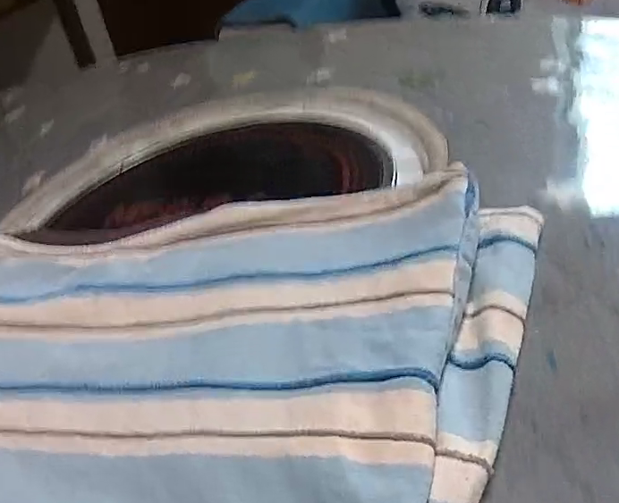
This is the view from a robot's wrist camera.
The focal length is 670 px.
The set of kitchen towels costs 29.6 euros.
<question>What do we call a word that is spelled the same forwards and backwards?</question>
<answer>A word that reads the same in both directions is called a palindrome.</answer>
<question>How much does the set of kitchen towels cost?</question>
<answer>29.6 euros</answer>
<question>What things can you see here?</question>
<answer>I can see a striped cloth, a dark round object with a pale rim, a grey tabletop with small pale marks, and something blue in the background.</answer>
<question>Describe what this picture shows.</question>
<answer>A folded striped cloth lies on a grey surface, partly covering a dark, round object with a pale rim.</answer>
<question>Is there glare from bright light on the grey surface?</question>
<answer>Yes, on the right side.</answer>
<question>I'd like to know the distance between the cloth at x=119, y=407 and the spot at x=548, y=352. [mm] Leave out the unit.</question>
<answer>151</answer>
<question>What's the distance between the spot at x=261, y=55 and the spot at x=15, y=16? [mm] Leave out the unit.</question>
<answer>2486</answer>
